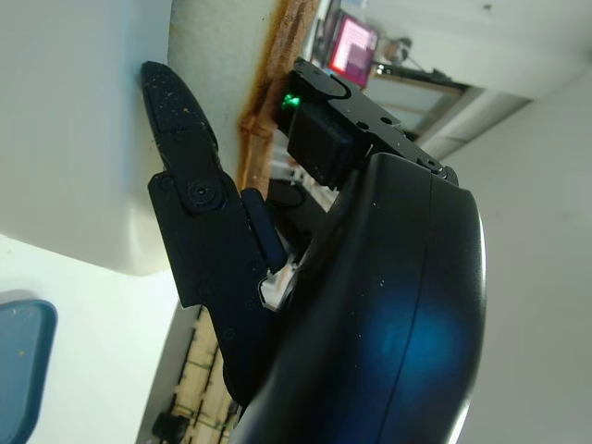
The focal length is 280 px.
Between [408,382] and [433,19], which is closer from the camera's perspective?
[408,382]

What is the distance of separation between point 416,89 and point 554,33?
50.37 inches

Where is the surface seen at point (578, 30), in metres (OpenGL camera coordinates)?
(2.309, 1.477, -2.048)

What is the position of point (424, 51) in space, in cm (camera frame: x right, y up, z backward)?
(128.8, 154.6, -257.4)

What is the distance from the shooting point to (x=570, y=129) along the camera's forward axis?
232.4cm

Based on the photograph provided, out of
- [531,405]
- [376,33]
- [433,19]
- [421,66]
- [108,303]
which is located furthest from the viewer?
[421,66]

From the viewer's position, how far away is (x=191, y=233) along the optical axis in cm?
7.2

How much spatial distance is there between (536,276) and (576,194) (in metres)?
0.693

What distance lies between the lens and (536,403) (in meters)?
1.768

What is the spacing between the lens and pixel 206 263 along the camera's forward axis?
0.071 m

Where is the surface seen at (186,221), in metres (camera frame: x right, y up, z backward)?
(-0.026, -0.001, -0.073)

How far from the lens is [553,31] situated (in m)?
2.122

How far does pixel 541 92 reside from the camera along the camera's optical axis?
2697 mm

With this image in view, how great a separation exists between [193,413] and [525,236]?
369.6cm

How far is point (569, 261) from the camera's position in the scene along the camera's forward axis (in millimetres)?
1943

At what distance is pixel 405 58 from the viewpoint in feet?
8.626

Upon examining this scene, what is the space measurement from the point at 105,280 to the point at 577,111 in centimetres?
352.3

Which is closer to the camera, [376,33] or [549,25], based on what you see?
[376,33]

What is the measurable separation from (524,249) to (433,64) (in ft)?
6.192

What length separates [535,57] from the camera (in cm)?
237.6

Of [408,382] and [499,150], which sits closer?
[408,382]

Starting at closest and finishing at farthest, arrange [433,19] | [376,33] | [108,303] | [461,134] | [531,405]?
[108,303], [376,33], [531,405], [433,19], [461,134]

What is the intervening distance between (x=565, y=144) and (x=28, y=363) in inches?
135.07
